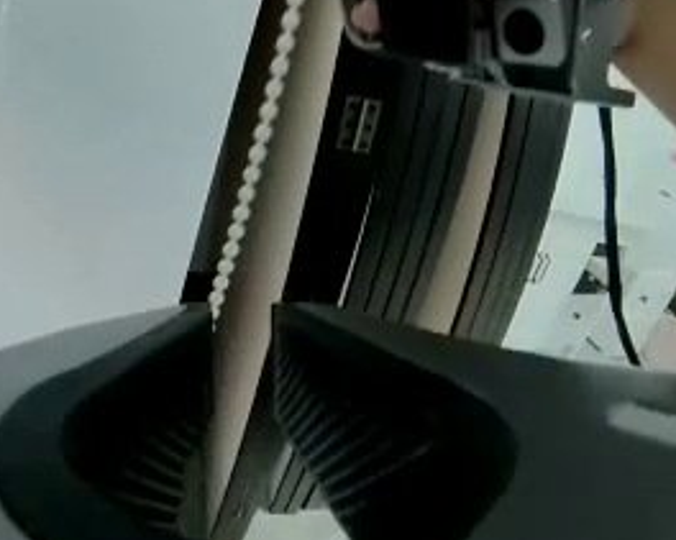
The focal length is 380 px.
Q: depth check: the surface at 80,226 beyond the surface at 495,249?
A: no
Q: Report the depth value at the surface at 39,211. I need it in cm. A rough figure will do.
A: approximately 25 centimetres
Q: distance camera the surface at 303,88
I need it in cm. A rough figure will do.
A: approximately 31 centimetres
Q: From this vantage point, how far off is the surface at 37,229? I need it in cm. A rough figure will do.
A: approximately 26 centimetres
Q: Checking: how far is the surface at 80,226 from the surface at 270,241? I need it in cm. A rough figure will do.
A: approximately 18 centimetres
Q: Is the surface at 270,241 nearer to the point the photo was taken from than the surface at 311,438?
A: no
